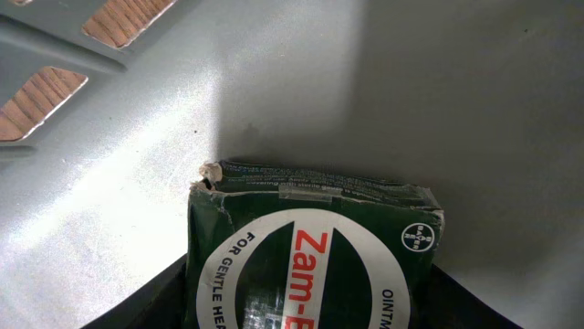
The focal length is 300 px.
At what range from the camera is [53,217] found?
103 mm

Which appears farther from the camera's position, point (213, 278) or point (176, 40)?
point (176, 40)

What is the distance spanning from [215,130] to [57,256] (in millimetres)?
75

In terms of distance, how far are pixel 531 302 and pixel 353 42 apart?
106mm

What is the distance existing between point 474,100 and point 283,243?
0.239 ft

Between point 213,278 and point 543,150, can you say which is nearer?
point 213,278

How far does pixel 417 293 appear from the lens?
0.073 meters

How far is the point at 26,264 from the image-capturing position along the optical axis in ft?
0.349

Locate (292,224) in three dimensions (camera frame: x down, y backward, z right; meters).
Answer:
(0.014, -0.069, -0.001)

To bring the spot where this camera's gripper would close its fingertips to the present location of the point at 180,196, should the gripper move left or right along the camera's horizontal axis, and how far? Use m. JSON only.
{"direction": "left", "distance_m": 0.038}

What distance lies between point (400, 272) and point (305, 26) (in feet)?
0.243

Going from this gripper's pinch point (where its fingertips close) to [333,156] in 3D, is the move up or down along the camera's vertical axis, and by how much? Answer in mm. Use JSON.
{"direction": "up", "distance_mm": 36}

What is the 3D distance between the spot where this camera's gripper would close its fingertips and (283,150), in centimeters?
3.9

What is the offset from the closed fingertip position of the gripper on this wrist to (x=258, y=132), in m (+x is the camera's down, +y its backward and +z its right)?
(-0.044, 0.000, -0.011)

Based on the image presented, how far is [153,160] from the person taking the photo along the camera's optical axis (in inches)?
3.87

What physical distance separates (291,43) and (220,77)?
2.5 cm

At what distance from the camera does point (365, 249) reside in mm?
70

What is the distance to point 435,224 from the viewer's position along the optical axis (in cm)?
6.9

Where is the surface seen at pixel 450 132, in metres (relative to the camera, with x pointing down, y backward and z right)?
(-0.010, -0.093, 0.049)

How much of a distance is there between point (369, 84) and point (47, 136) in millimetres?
107

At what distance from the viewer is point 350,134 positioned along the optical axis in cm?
9.4

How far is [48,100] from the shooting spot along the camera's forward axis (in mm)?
94

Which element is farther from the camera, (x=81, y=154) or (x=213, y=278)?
(x=81, y=154)

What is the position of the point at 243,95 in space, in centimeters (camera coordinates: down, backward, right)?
(-2.2, -9.4, -1.6)

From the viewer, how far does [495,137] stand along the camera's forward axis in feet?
0.303
